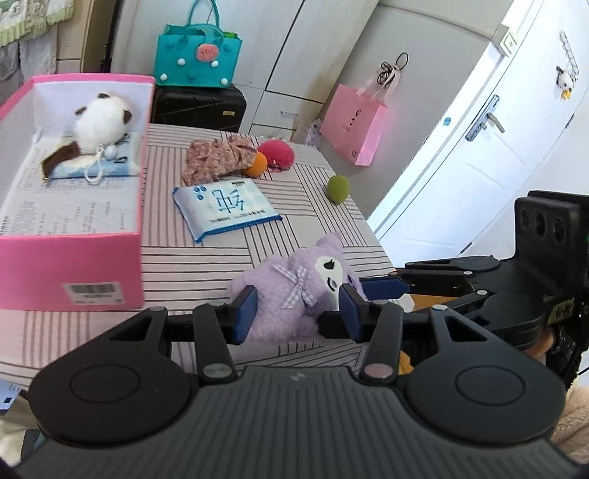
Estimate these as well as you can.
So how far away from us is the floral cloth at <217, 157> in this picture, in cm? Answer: 35.1 cm
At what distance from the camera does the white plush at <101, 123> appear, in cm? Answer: 25.9 cm
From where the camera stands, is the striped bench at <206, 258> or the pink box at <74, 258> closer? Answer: the pink box
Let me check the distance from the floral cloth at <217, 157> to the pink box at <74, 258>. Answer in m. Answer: 0.247 m
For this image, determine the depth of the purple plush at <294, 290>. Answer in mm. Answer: 161 mm
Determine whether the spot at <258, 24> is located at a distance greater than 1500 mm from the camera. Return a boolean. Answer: false
